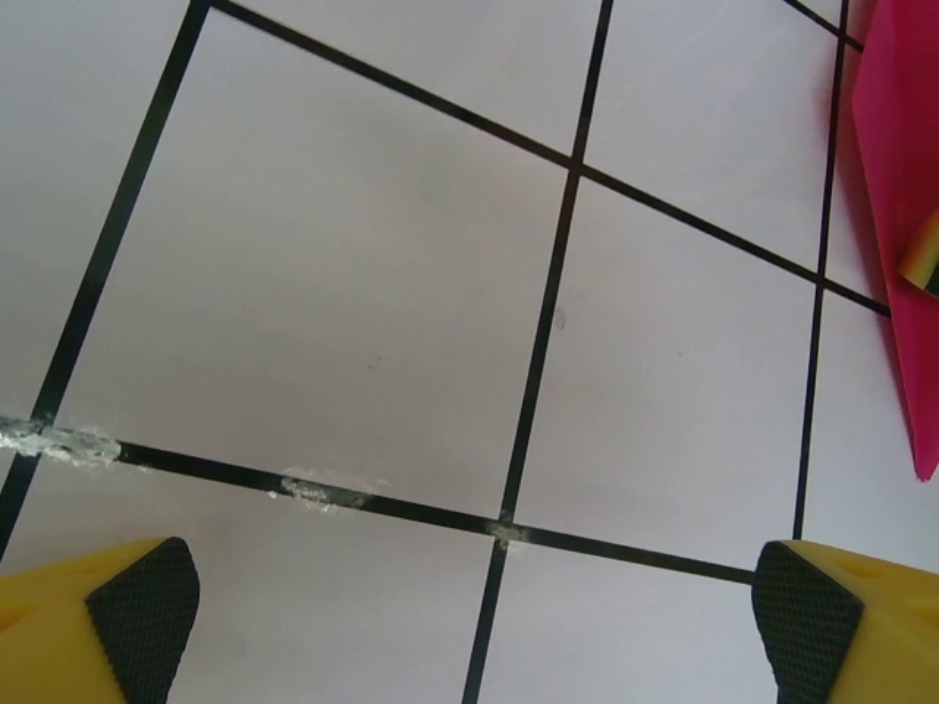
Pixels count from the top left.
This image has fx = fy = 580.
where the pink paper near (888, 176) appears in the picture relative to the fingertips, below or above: Above.
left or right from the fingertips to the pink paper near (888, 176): Right.
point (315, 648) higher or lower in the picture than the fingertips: Lower.
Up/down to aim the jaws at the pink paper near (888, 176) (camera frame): Up.
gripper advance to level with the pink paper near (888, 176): 14.8 centimeters.
